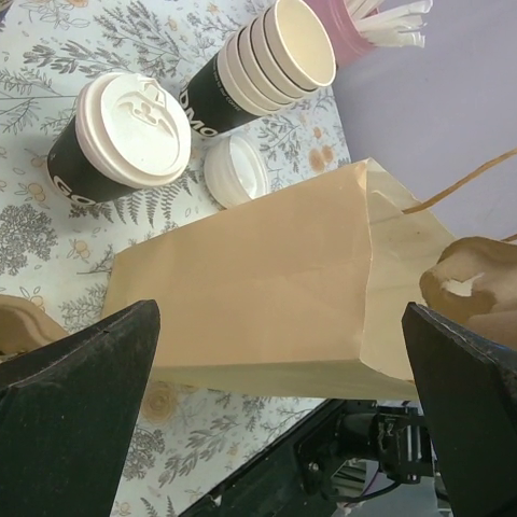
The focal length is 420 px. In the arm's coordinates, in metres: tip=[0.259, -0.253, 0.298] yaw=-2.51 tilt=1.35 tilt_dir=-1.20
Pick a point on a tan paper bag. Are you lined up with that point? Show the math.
Tan paper bag: at (283, 291)
Where the gripper would land if lowered straight down: (8, 365)
Error right in the picture ≈ 0.064 m
Error up in the picture ≈ 0.033 m
Picture right, in the arm's axes = (cos(yaw), sin(yaw)) = (cos(-2.51), sin(-2.51)) = (-0.807, -0.590)
Picture up, in the arm's axes = (-sin(yaw), cos(yaw)) = (0.590, -0.807)
Move = error right × picture right + error up × picture up = 0.064 × (-0.807, -0.590) + 0.033 × (0.590, -0.807) = (-0.032, -0.064) m
New position = tip + move = (0.259, -0.253) + (-0.032, -0.064) = (0.227, -0.317) m
Length of the move = √((-0.032)² + (-0.064)²) = 0.072 m
Lined up (within 0.02 m)? 0.072 ≥ 0.02, so no
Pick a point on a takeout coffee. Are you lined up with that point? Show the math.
Takeout coffee: at (125, 142)
Where the gripper would land if lowered straight down: (8, 365)
Error right in the picture ≈ 0.005 m
Error up in the picture ≈ 0.145 m
Picture right, in the arm's axes = (cos(yaw), sin(yaw)) = (cos(-2.51), sin(-2.51)) = (-0.807, -0.590)
Picture up, in the arm's axes = (-sin(yaw), cos(yaw)) = (0.590, -0.807)
Move = error right × picture right + error up × picture up = 0.005 × (-0.807, -0.590) + 0.145 × (0.590, -0.807) = (0.082, -0.120) m
New position = tip + move = (0.259, -0.253) + (0.082, -0.120) = (0.341, -0.373) m
Length of the move = √(0.082² + (-0.120)²) = 0.145 m
Lined up (within 0.02 m)? 0.145 ≥ 0.02, so no
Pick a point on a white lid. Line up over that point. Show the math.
White lid: at (235, 171)
Where the gripper would land if lowered straight down: (8, 365)
Error right in the picture ≈ 0.158 m
Error up in the picture ≈ 0.220 m
Picture right, in the arm's axes = (cos(yaw), sin(yaw)) = (cos(-2.51), sin(-2.51)) = (-0.807, -0.590)
Picture up, in the arm's axes = (-sin(yaw), cos(yaw)) = (0.590, -0.807)
Move = error right × picture right + error up × picture up = 0.158 × (-0.807, -0.590) + 0.220 × (0.590, -0.807) = (0.002, -0.271) m
New position = tip + move = (0.259, -0.253) + (0.002, -0.271) = (0.261, -0.524) m
Length of the move = √(0.002² + (-0.271)²) = 0.271 m
Already lined up (within 0.02 m)? 0.271 ≥ 0.02, so no
